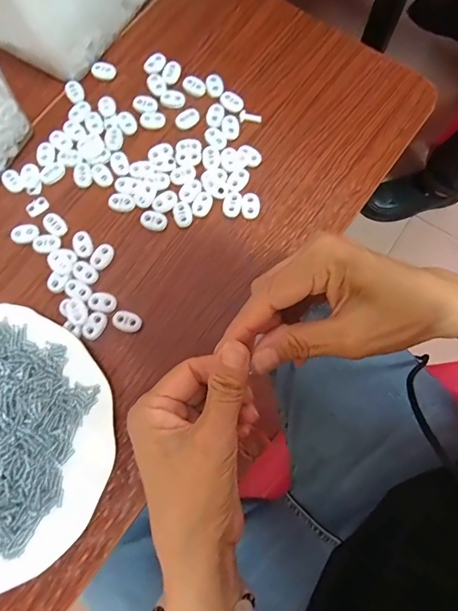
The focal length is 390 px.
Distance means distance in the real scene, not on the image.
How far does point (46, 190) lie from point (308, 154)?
23.5 cm

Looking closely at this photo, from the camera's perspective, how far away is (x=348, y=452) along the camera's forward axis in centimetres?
41.6

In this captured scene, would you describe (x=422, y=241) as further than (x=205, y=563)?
Yes

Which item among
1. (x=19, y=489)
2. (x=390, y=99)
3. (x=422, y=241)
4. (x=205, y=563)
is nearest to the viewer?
(x=205, y=563)

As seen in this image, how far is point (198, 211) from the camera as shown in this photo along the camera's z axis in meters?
0.332

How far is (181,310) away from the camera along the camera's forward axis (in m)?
0.321

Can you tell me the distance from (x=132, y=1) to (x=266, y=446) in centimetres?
68.0

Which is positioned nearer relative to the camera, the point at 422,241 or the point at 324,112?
the point at 324,112

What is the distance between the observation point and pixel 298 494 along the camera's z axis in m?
0.417

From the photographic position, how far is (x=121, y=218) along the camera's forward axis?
0.336 meters

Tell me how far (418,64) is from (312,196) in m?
0.875

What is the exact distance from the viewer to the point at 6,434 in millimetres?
278

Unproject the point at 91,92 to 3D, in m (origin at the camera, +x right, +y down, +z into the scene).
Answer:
(-0.129, -0.199, 0.367)

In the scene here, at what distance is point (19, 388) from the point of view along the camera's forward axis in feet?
0.929

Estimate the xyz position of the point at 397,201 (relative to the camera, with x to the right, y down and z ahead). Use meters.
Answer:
(0.369, -0.228, 0.858)

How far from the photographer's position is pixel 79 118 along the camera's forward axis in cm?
35.5

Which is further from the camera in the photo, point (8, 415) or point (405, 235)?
point (405, 235)

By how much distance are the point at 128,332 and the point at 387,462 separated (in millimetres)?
287

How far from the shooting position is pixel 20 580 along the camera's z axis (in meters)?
0.251

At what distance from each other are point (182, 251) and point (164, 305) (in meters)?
0.049

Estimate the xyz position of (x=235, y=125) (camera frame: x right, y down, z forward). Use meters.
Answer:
(0.006, -0.161, 0.349)

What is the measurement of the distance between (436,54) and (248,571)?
3.813 feet

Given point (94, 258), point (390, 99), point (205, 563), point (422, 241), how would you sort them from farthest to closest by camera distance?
point (422, 241) > point (390, 99) > point (94, 258) > point (205, 563)
